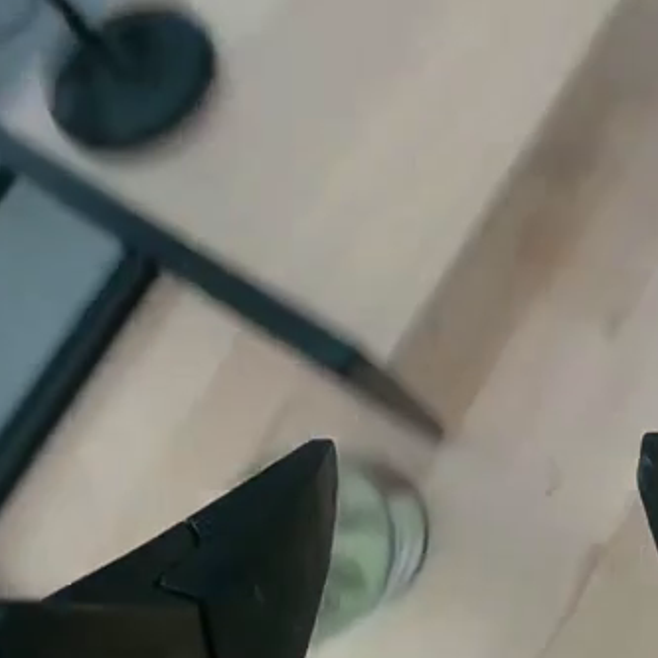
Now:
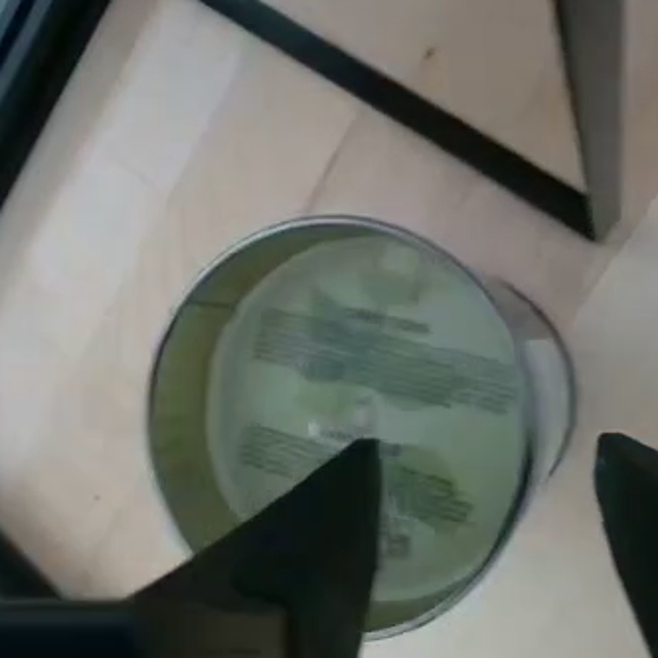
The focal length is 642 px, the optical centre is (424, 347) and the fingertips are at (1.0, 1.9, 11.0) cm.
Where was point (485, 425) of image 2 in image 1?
[370, 542]
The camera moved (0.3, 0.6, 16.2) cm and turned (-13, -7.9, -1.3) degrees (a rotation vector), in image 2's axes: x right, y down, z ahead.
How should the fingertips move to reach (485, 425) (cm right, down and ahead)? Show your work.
Same point in image 1: (370, 542)
Lens distortion: small, but the shift is too small to rely on once the turn is undone
Depth ≈ 11.7 cm
Right of the camera = (x - centre x) · depth / focal length = (485 - 424) · 11.7 / 642 = 1.1 cm
Down from the camera = (y - centre y) · depth / focal length = (425 - 347) · 11.7 / 642 = 1.4 cm
Offset = (right, down, depth) - fingertips = (1.1, 1.4, 11.7) - (1.0, 1.9, 11.0) = (0.1, -0.5, 0.7) cm
If I closed now, would that point be between the fingertips? maybe
